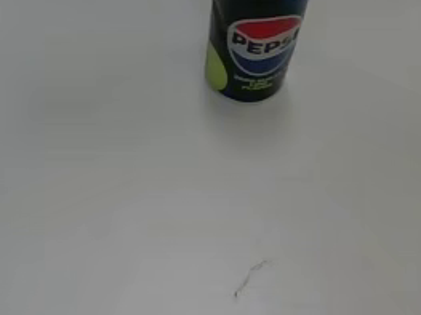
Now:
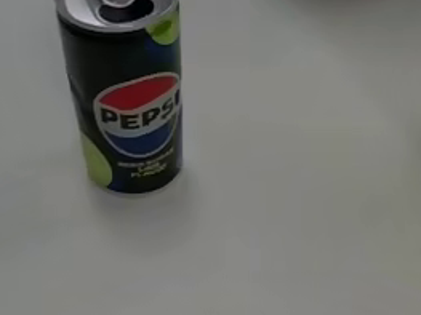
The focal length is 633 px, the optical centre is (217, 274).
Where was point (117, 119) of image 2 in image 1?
[245, 43]
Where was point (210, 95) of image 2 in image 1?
[317, 22]
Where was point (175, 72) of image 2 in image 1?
[300, 15]
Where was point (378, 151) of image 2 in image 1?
out of view
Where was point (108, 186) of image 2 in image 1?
[220, 90]
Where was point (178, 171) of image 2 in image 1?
[279, 89]
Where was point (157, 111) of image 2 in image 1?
[278, 43]
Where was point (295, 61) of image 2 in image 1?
[397, 5]
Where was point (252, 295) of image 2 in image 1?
[316, 206]
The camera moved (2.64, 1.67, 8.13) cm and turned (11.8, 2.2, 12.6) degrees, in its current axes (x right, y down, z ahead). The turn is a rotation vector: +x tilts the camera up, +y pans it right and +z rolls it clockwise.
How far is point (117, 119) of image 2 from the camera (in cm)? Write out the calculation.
In image 1: (245, 43)
Lens distortion: small
With the camera's turn undone = (245, 43) rotated by (-11.8, -2.2, -12.6) degrees = (185, 183)
Disparity in x = 185 - 117 = 68 px
Pixels from centre = 185 - 217 = -32 px
Depth = (focal length * move right - pixels from centre * move ahead) / disparity = (633 * 2.64 - (-32) * 8.13) / 68 = (1671.12 - (-260.16)) / 68 = 1931.28 / 68 = 28.4 cm
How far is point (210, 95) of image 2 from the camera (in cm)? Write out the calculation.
In image 1: (317, 22)
Lens distortion: small
With the camera's turn undone = (317, 22) rotated by (-11.8, -2.2, -12.6) degrees = (247, 151)
Disparity in y = 151 - 95 = 56 px
Pixels from centre = 151 - 274 = -123 px
Depth = (focal length * move down - pixels from centre * move ahead) / disparity = (633 * 1.67 - (-123) * 8.13) / 56 = (1057.11 - (-999.99)) / 56 = 2057.1 / 56 = 36.7 cm
